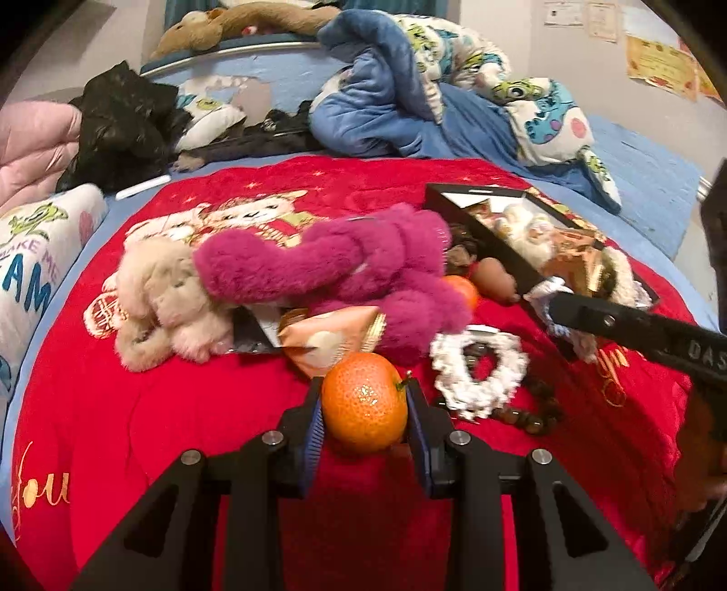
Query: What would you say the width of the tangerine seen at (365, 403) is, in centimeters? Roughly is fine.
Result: I'd put it at 3 centimeters.
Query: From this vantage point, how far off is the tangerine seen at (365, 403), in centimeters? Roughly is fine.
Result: Roughly 9 centimeters from the viewpoint.
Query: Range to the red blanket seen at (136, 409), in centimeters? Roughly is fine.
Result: Around 12 centimeters.
